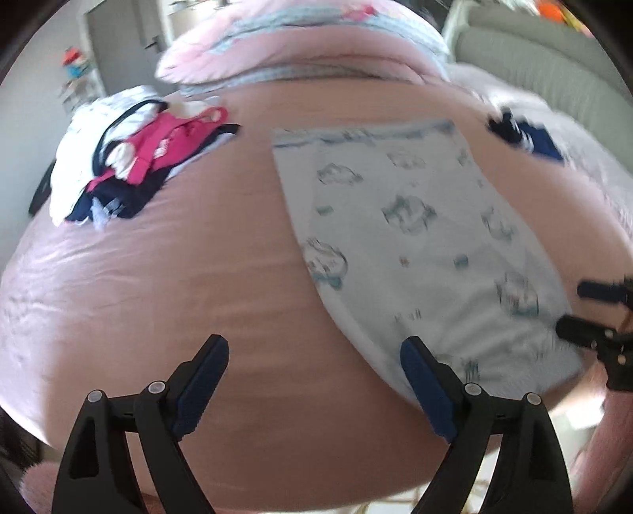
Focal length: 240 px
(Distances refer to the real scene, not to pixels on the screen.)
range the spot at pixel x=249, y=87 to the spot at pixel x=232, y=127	41.7 centimetres
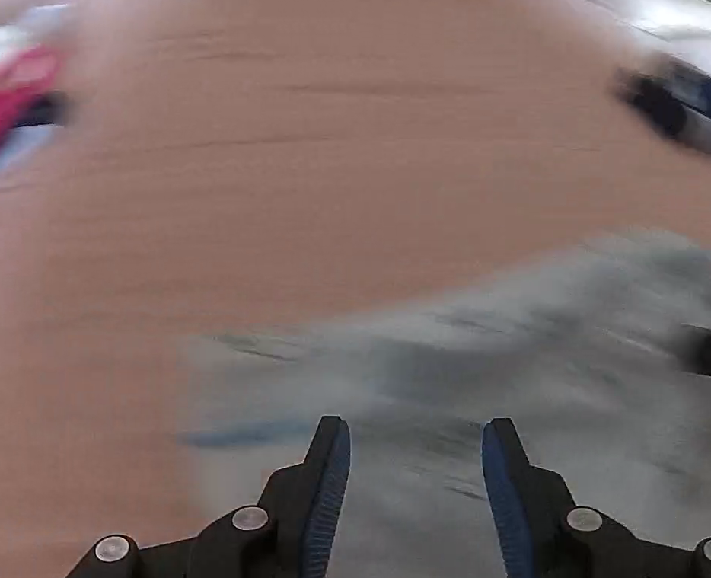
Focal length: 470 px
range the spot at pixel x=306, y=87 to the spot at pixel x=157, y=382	23.3 centimetres
